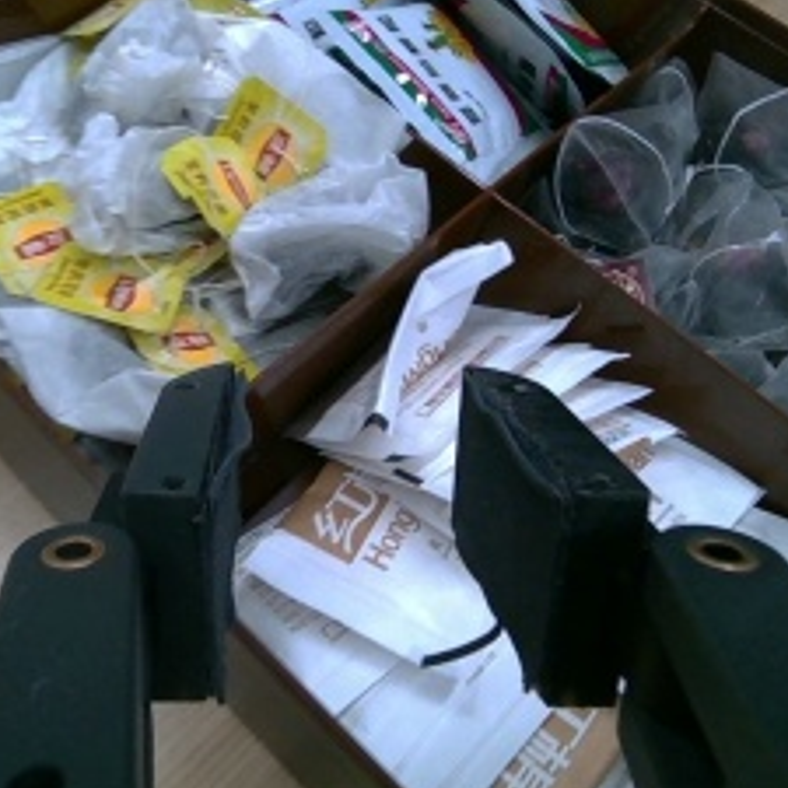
length of the white paper sachet at column 351, row 558:
4.7 cm
